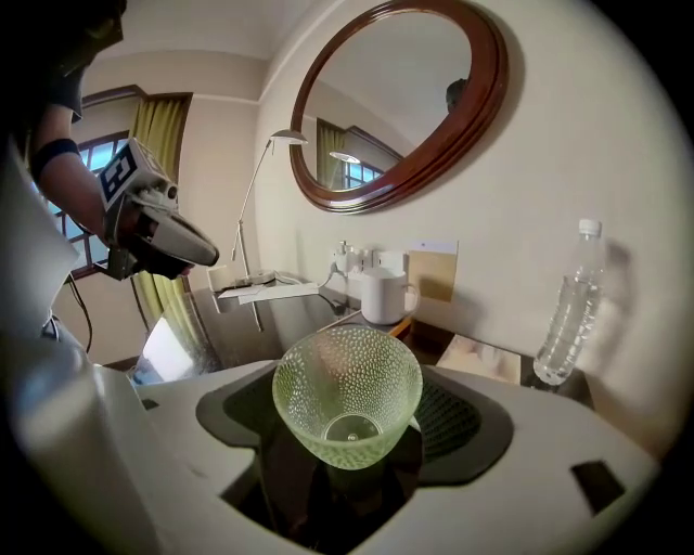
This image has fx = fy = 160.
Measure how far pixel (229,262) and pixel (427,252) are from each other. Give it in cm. 137.9
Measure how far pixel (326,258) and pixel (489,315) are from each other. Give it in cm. 48.4
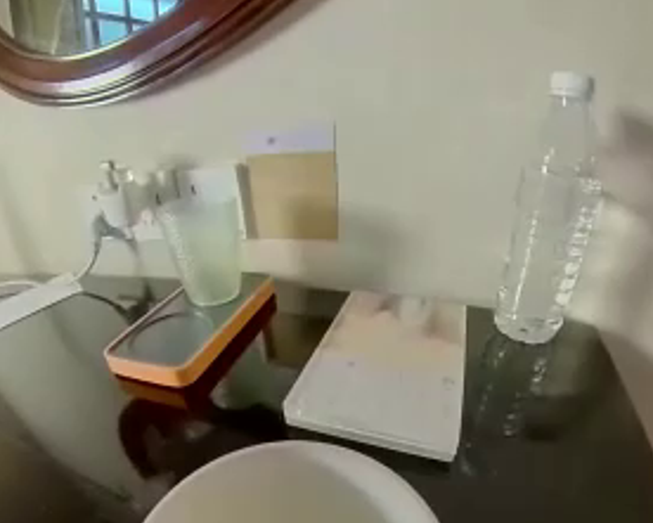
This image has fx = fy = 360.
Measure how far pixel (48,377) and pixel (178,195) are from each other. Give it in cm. 26.0
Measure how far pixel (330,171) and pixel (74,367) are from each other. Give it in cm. 32.1
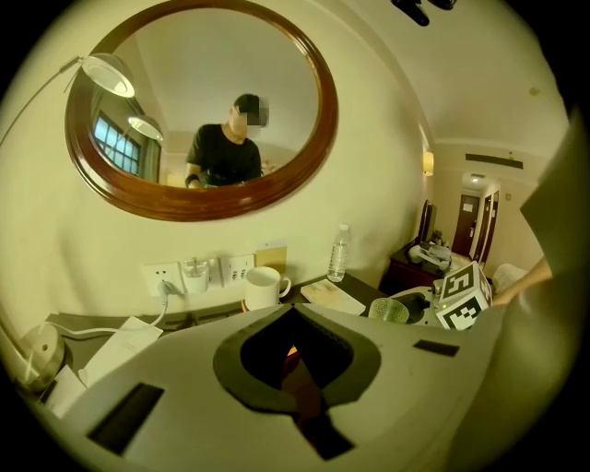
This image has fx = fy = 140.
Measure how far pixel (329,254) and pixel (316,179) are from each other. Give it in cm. 29.5
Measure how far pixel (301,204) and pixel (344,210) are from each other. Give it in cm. 21.5
